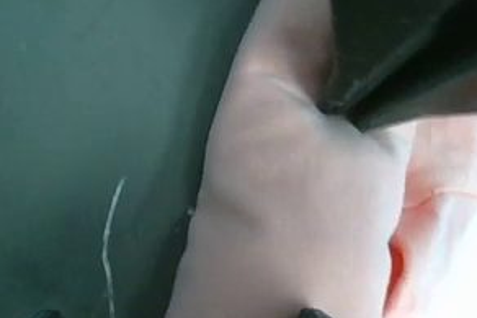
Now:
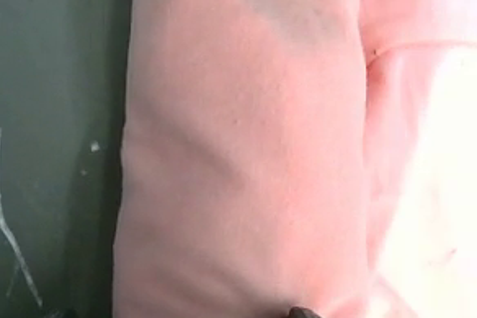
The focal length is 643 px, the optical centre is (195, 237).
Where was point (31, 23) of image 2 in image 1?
[170, 99]
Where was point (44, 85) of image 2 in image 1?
[166, 151]
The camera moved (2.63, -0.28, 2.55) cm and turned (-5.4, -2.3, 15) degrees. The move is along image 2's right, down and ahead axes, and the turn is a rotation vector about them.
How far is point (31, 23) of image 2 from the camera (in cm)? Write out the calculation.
Match in image 1: (170, 99)
Lens distortion: small
Corrected for the turn = (170, 99) rotated by (5.4, 2.3, -15) degrees = (152, 43)
Parallax in x = 152 - 31 = 121 px
Pixels from centre = 152 - 195 = -43 px
Depth = (focal length * move right - pixels from centre * move ahead) / parallax = (643 * 2.63 - (-43) * 2.55) / 121 = (1691.09 - (-109.65)) / 121 = 1800.74 / 121 = 14.9 cm
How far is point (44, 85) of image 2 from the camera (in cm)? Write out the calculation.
Match in image 1: (166, 151)
Lens distortion: small
Corrected for the turn = (166, 151) rotated by (5.4, 2.3, -15) degrees = (162, 97)
Parallax in x = 162 - 44 = 118 px
Pixels from centre = 162 - 195 = -33 px
Depth = (focal length * move right - pixels from centre * move ahead) / parallax = (643 * 2.63 - (-33) * 2.55) / 118 = (1691.09 - (-84.15)) / 118 = 1775.24 / 118 = 15.0 cm
